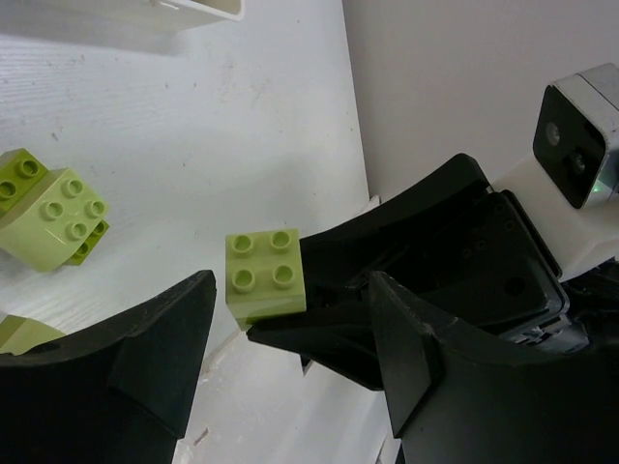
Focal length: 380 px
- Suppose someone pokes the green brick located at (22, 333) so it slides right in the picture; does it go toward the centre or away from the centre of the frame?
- Toward the centre.
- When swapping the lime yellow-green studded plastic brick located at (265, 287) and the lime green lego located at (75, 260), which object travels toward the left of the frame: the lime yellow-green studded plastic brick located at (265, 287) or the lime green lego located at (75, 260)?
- The lime yellow-green studded plastic brick.
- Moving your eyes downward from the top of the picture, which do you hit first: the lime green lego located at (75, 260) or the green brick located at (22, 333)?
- The lime green lego.
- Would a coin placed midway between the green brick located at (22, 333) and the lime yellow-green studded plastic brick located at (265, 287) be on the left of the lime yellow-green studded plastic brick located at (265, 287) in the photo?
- Yes.
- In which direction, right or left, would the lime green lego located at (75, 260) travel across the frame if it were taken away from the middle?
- Left.
